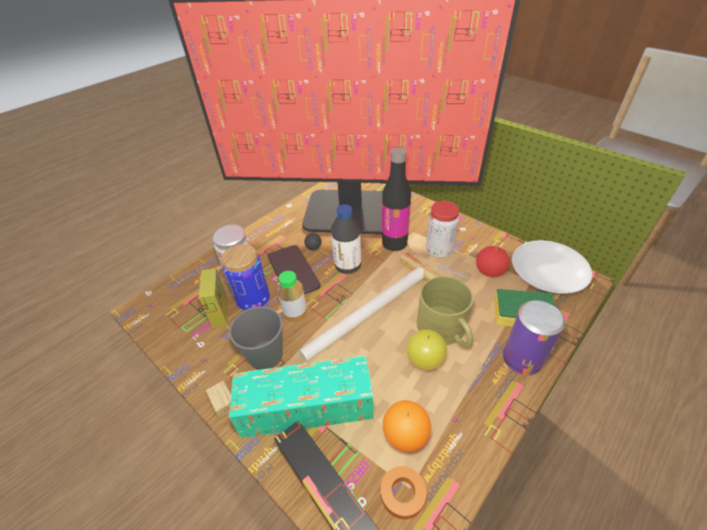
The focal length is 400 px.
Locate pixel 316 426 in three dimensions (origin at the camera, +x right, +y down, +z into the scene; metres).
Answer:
(-0.057, 0.249, 0.620)

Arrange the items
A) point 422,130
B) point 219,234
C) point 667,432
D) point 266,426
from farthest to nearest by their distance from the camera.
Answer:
point 667,432
point 422,130
point 219,234
point 266,426

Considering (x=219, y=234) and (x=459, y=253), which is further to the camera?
(x=459, y=253)

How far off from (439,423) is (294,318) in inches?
12.52

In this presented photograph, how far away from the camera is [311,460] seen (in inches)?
21.67

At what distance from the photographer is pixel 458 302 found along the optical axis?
74.7 cm

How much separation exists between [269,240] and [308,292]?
199 millimetres

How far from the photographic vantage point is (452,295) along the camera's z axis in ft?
2.45

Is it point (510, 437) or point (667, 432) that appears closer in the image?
point (510, 437)

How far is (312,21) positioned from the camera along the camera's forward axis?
2.353 feet

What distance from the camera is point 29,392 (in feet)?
5.22

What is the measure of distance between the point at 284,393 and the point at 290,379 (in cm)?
2.4

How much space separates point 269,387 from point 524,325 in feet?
1.29

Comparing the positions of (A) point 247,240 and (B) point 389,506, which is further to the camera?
(A) point 247,240

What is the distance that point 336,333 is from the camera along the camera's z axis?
2.363ft

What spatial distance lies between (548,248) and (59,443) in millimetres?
1720

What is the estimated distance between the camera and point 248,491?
130.4 cm

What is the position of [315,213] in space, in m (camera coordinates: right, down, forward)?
(-0.095, -0.128, 0.998)

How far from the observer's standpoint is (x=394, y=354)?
0.71 meters

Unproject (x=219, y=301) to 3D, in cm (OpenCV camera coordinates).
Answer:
(-24.7, 6.8, 74.0)

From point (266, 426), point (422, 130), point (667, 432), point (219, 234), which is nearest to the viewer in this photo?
point (266, 426)

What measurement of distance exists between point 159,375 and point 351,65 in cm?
142.4

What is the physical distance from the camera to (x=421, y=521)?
529mm
